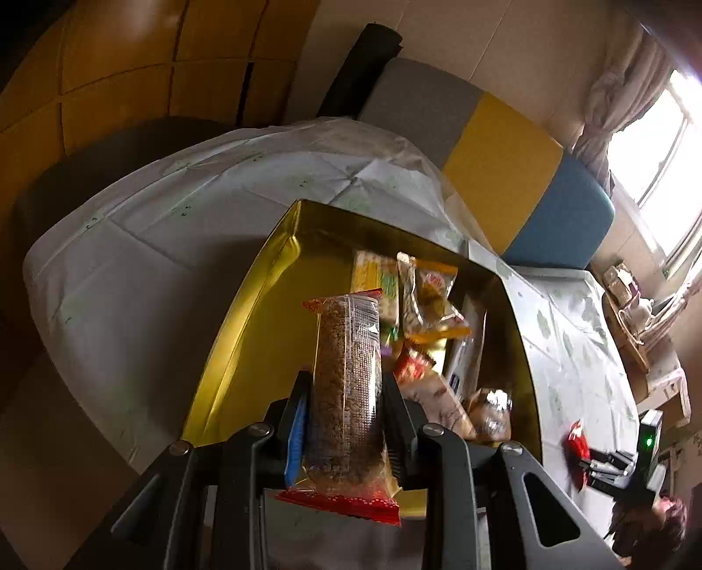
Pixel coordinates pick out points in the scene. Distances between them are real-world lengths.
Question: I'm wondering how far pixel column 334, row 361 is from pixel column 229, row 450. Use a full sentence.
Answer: Pixel column 229, row 450 and pixel column 334, row 361 sit about 55 millimeters from each other.

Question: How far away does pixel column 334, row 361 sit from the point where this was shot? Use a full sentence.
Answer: Relative to the camera, pixel column 334, row 361 sits at a depth of 107 millimeters.

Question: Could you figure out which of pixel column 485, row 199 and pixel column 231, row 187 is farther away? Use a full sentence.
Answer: Seen from the camera, of pixel column 485, row 199 and pixel column 231, row 187 the further one is pixel column 485, row 199.

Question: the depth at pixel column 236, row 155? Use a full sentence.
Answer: From where the picture was taken, pixel column 236, row 155 is about 405 millimeters away.

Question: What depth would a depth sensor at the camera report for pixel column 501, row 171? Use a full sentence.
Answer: As far as I can tell, pixel column 501, row 171 is 776 millimeters from the camera.

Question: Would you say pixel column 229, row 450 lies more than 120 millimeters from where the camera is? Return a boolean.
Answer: False

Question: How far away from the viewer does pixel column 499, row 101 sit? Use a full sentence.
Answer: From the lens, pixel column 499, row 101 is about 654 millimeters away.

